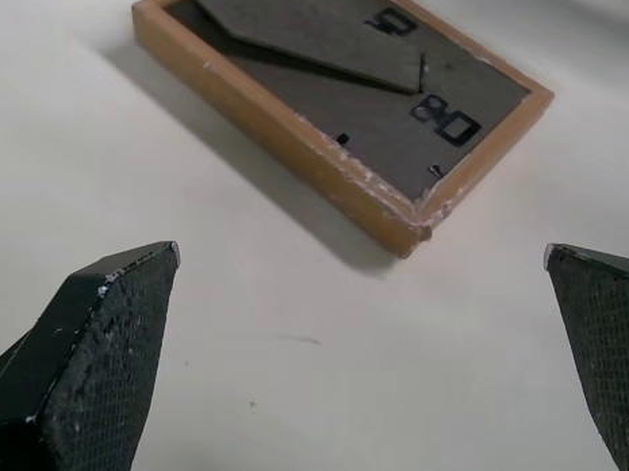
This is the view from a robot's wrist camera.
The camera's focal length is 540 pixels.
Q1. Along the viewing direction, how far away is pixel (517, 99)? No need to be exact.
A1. 24 centimetres

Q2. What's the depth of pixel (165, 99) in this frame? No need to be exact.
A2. 23 centimetres

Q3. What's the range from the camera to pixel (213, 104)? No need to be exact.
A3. 23 centimetres

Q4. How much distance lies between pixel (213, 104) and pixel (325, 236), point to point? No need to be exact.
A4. 8 centimetres

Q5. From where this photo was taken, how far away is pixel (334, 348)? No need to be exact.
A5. 18 centimetres

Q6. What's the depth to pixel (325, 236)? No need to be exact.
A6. 21 centimetres

